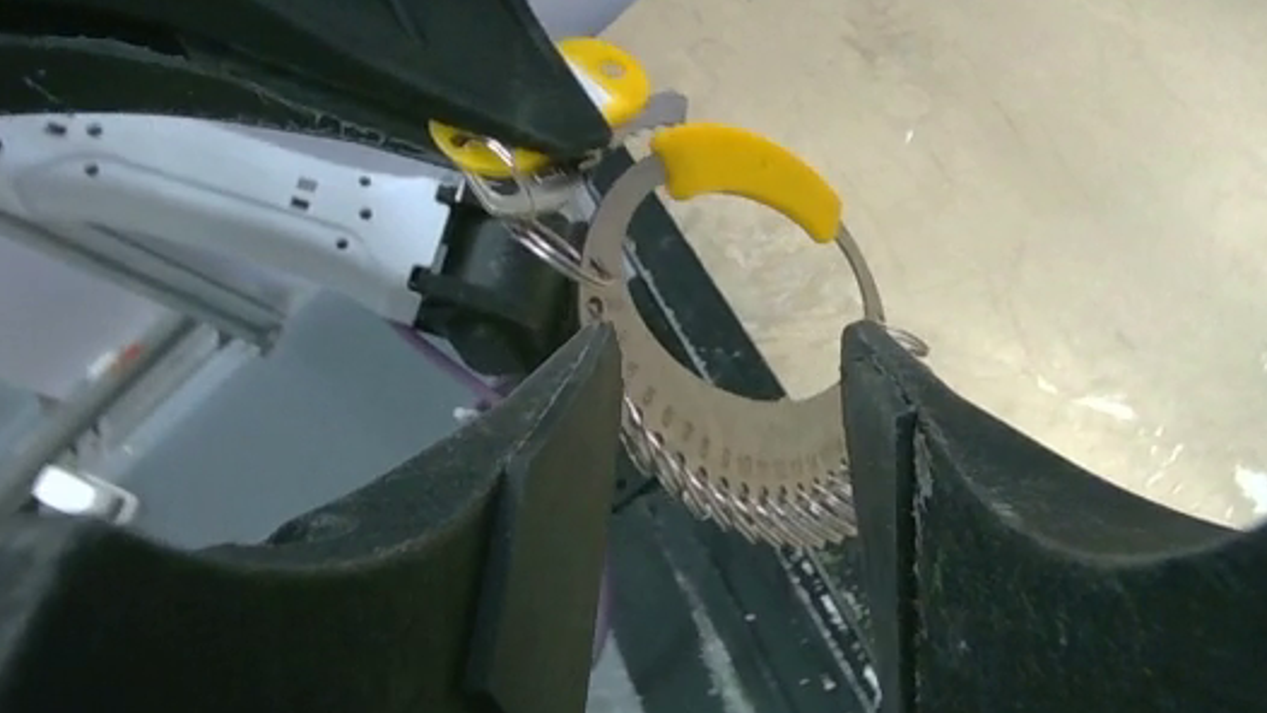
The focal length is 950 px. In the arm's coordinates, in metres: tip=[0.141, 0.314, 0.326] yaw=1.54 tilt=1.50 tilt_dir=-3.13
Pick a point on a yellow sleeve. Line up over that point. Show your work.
Yellow sleeve: at (745, 174)
Where the gripper would land: (1120, 658)
Offset right in the image ≈ -0.015 m
Offset up in the image ≈ 0.065 m
Image right, in the arm's axes = (cos(yaw), sin(yaw)) = (cos(1.54), sin(1.54)) = (0.031, 1.000)
Image up, in the arm's axes = (-sin(yaw), cos(yaw)) = (-1.000, 0.031)
Move = offset right × image right + offset up × image up = -0.015 × (0.031, 1.000) + 0.065 × (-1.000, 0.031) = (-0.065, -0.013) m
New position = tip + move = (0.141, 0.314) + (-0.065, -0.013) = (0.076, 0.301) m
Distance to move = √((-0.065)² + (-0.013)²) = 0.066 m
Already lined up (within 0.02 m)? 0.066 ≥ 0.02, so no
